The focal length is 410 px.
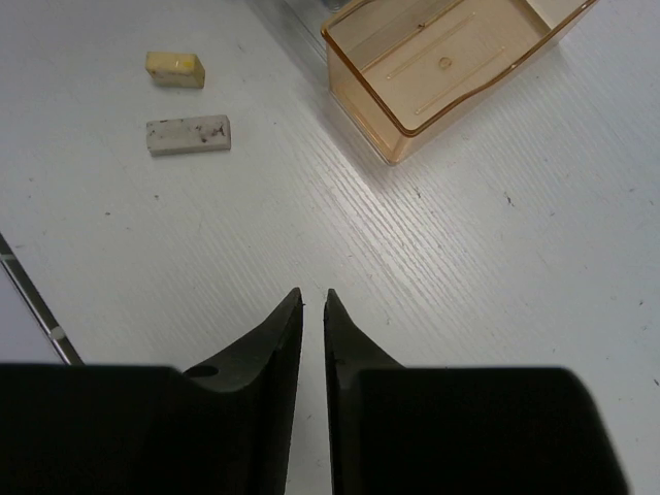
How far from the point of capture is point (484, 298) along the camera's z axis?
26.5 centimetres

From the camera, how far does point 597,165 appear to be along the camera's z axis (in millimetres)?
274

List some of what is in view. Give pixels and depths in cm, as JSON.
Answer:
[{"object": "orange bin", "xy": [433, 57], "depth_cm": 28.1}, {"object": "tan block", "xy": [173, 69], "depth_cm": 26.0}, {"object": "grey block", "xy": [188, 135], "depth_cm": 26.5}]

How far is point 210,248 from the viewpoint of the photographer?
0.270 meters

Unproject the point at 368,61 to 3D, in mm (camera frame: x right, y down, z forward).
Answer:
(27, -134, 281)

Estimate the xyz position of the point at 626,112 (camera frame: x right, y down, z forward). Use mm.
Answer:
(206, -98, 277)

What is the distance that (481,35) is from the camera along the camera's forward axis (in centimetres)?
28.2

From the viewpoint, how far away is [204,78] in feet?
0.916

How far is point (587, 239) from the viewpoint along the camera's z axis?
0.269 metres

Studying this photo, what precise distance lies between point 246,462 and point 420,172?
0.240m

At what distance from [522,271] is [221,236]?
202mm

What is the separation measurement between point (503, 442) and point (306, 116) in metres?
0.272

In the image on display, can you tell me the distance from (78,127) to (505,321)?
0.319 metres

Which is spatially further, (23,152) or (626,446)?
(23,152)

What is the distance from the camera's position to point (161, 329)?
0.870 ft

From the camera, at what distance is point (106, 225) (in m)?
0.272
